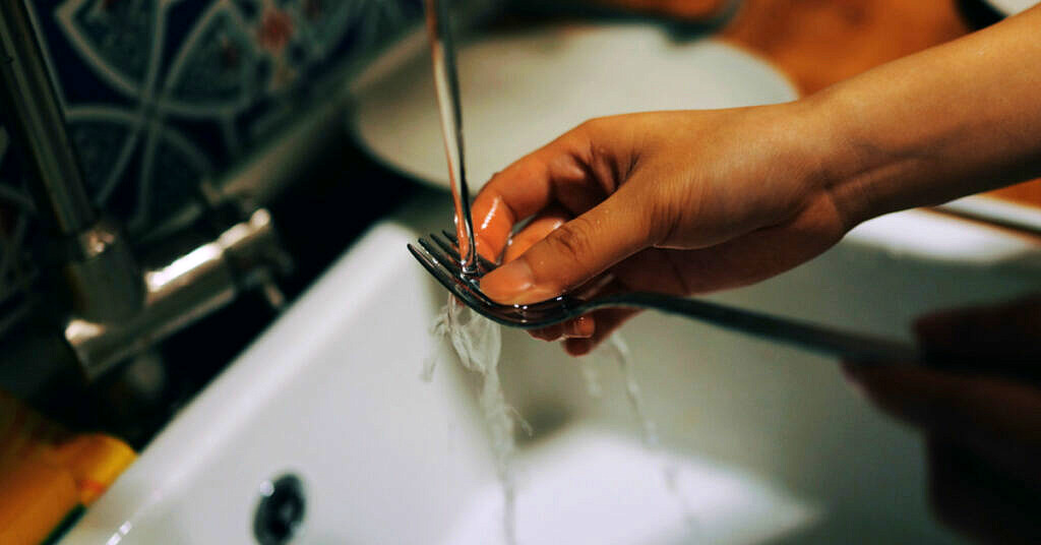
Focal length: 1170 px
### Determine the length of the white plate seen at (552, 93). In centimetres, please. A rough figure will do.
23

### Distance, the white plate seen at (552, 93) to the fork seen at (679, 306)? In centimetres, please. A rough figure will do.
26

### Which is the more faraway one, the white plate seen at (552, 93) or the fork seen at (679, 306)?
white plate

